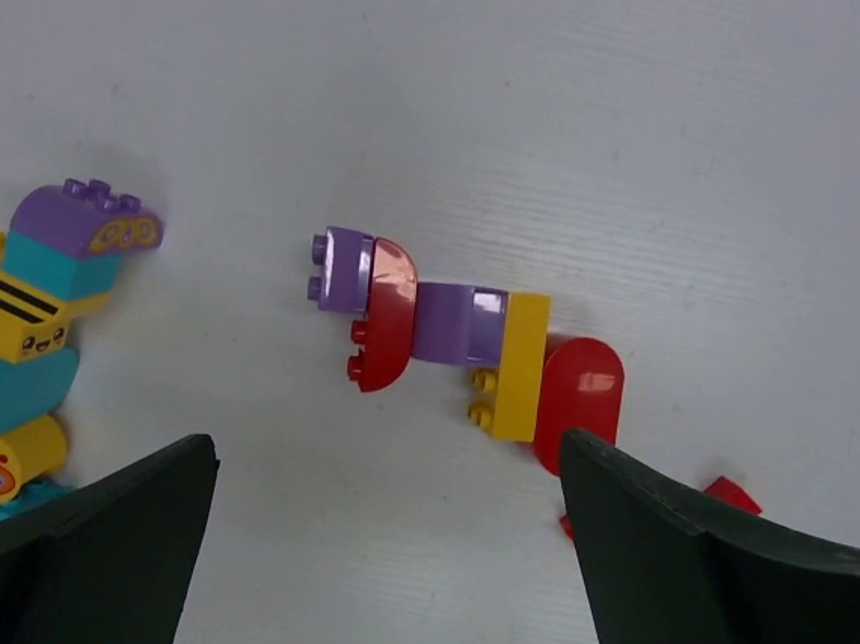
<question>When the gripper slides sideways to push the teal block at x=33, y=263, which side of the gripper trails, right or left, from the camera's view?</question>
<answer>right</answer>
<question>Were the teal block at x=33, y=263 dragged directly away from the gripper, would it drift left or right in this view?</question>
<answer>left</answer>
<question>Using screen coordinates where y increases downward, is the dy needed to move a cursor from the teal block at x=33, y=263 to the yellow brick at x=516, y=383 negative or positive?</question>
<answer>positive</answer>
